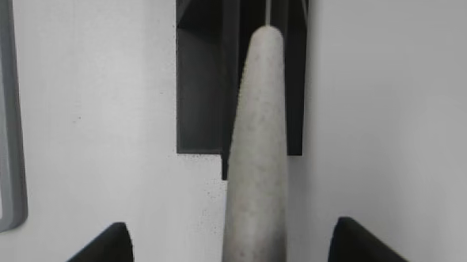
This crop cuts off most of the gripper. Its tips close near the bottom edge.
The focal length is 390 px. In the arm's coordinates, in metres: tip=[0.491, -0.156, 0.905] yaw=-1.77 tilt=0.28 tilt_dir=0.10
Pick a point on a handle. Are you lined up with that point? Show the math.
Handle: pixel (256, 191)
Spot straight below the gripper: (233, 251)
Gap right in the picture ≈ 0.006 m
Gap up in the picture ≈ 0.024 m
Picture right, in the arm's axes = (cos(yaw), sin(yaw)) = (cos(-1.77), sin(-1.77)) = (-0.198, -0.980)
Picture up, in the arm's axes = (-sin(yaw), cos(yaw)) = (0.980, -0.198)
Move = gap right × picture right + gap up × picture up = 0.006 × (-0.198, -0.980) + 0.024 × (0.980, -0.198) = (0.022, -0.011) m
New position = tip + move = (0.491, -0.156) + (0.022, -0.011) = (0.513, -0.167) m
Distance to move = √(0.022² + (-0.011)²) = 0.025 m
Lined up (within 0.02 m)? 0.025 ≥ 0.02, so no
